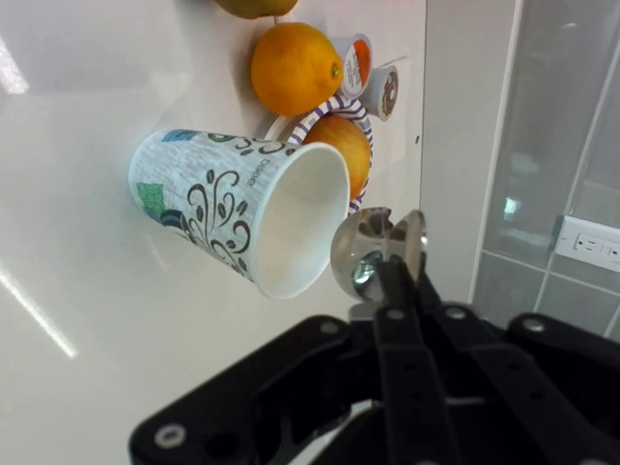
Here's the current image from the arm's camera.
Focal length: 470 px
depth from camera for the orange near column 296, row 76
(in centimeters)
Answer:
In this image, the depth of the orange near column 296, row 76 is roughly 31.5 centimeters.
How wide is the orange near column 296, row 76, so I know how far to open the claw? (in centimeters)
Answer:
To grasp the orange near column 296, row 76, the gripper must open about 6.1 centimeters.
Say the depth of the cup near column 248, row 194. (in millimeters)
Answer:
The cup near column 248, row 194 is at a depth of 223 millimeters.
